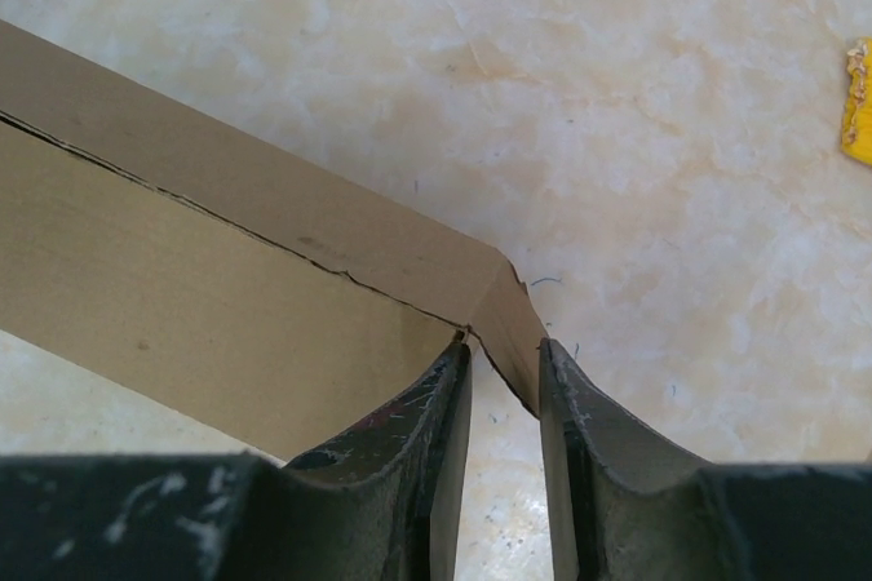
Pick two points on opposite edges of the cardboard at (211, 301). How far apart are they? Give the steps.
Physical size ≈ 8.5 cm
Edge pixels: (165, 403), (281, 151)
Size in pixels = √((281 − 165)² + (403 − 151)²) = 277 px
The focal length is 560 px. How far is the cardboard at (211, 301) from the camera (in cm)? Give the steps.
Depth = focal length × physical size ÷ size in pixels = 560 × 8.5 ÷ 277 = 17.2 cm
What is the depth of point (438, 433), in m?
0.092
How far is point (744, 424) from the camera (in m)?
0.359
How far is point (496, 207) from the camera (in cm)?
36.4
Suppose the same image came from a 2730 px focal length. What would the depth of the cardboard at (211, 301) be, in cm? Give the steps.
Depth = focal length × physical size ÷ size in pixels = 2730 × 8.5 ÷ 277 = 83.8 cm
